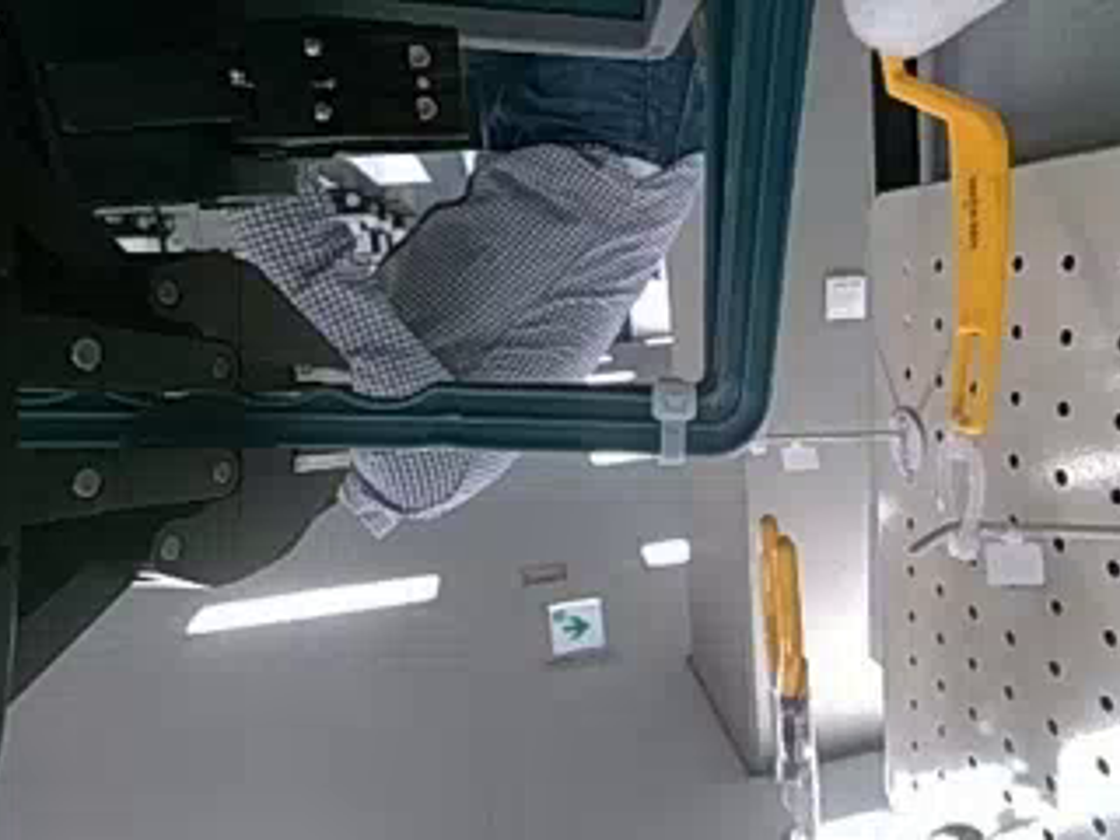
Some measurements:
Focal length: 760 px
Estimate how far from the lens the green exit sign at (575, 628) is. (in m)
I'd estimate 3.625 metres.

